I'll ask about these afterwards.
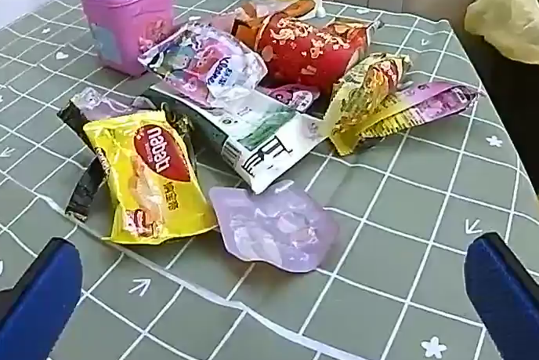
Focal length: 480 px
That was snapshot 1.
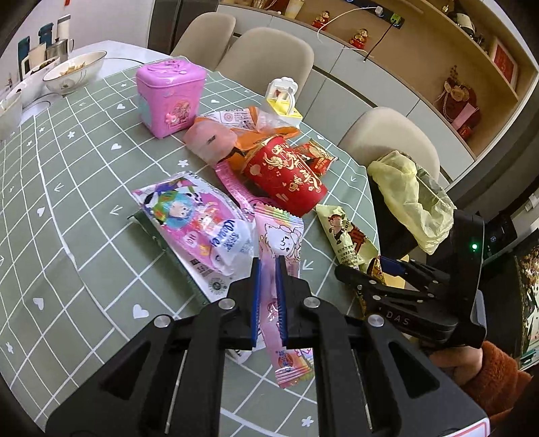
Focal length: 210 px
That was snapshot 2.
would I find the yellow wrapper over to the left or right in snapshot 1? left
